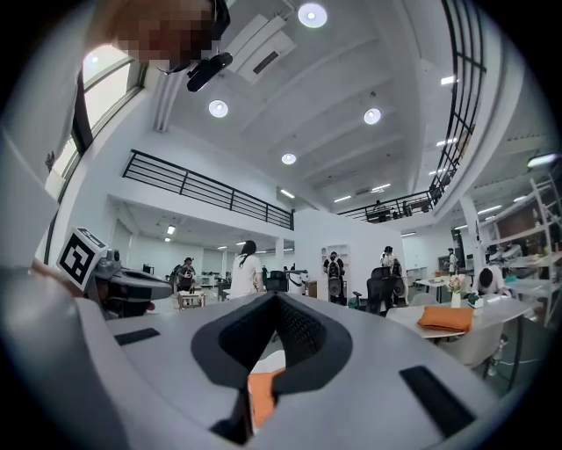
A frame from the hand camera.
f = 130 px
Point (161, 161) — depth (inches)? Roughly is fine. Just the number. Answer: 106
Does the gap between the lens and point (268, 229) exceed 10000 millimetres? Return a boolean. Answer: False
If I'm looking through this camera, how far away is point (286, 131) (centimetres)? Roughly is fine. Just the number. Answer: 458
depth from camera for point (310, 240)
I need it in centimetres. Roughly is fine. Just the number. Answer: 517
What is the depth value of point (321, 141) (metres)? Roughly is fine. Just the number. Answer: 4.96
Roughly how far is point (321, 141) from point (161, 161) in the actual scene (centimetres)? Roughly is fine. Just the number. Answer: 586
